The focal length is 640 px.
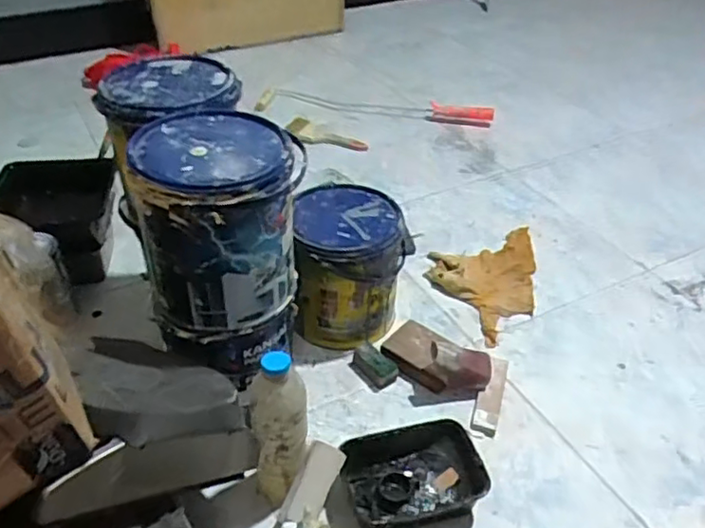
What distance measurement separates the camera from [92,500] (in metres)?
0.573

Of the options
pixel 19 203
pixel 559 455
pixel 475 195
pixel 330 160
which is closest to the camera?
pixel 559 455

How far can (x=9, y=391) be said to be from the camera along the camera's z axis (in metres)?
0.481

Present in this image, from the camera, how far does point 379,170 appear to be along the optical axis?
148.6cm

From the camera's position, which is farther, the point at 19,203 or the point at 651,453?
the point at 19,203

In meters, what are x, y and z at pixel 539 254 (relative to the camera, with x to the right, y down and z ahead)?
(0.343, -0.017, 1.186)

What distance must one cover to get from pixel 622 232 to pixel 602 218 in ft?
0.158

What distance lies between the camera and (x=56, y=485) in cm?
54.5

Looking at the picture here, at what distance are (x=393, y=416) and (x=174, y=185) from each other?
463 millimetres

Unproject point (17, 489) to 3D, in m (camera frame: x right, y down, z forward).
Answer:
(-0.274, 0.185, 0.522)

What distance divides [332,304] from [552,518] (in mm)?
405

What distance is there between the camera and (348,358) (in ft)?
3.253

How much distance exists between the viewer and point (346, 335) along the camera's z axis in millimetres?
994

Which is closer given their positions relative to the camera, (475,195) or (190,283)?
(190,283)

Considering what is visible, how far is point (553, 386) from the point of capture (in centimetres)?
95.7

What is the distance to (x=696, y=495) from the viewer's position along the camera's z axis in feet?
2.664

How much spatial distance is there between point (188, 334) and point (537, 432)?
1.618 feet

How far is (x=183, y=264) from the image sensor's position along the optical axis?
27.49 inches

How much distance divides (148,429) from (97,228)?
23.63 inches

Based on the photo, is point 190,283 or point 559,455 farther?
point 559,455

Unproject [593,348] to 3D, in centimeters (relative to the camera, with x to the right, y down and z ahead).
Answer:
(38.0, 13.3, 101.9)

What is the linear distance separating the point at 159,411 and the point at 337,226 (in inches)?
16.14

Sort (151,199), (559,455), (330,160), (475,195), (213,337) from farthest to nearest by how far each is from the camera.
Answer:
(330,160)
(475,195)
(559,455)
(213,337)
(151,199)
